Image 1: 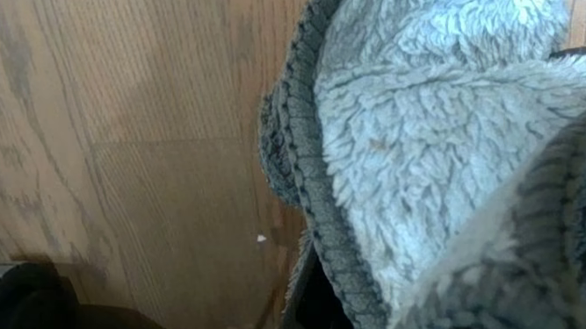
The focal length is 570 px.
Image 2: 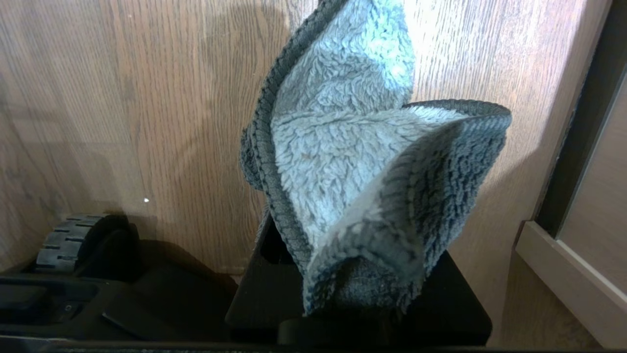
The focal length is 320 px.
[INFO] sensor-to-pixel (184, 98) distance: 17.2 inches
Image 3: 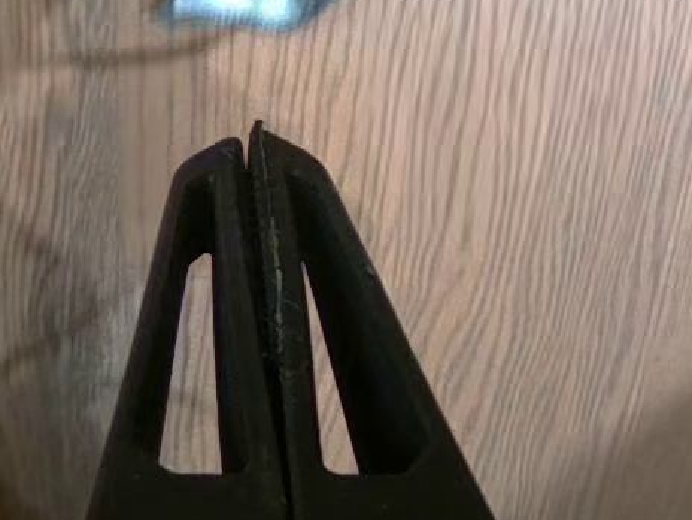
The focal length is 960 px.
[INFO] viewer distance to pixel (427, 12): 15.9 inches
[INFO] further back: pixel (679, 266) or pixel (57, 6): pixel (679, 266)
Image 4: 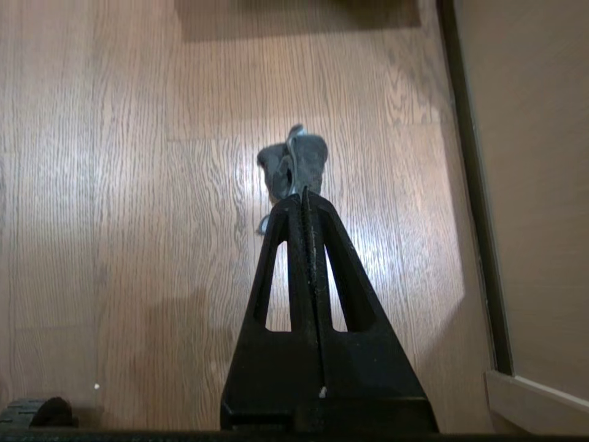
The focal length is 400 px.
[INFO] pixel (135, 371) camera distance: 23.6 inches
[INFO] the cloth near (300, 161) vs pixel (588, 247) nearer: pixel (588, 247)
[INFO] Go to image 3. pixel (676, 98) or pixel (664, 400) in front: pixel (676, 98)
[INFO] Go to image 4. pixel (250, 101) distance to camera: 27.1 inches
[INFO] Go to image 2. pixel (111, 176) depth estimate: 19.1 inches
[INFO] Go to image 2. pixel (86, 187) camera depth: 19.4 inches
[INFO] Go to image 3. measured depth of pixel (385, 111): 16.6 inches
